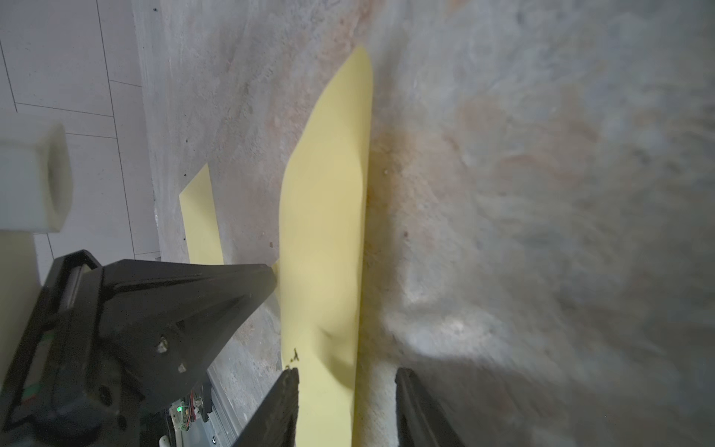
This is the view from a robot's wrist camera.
What is the remaining forward travel for the fingers to reach the paper seen at (197, 194) (mm)? Return JSON.
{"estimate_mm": 209}
Do we move right or left to line up with the paper seen at (197, 194)? Return JSON.
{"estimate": "left"}
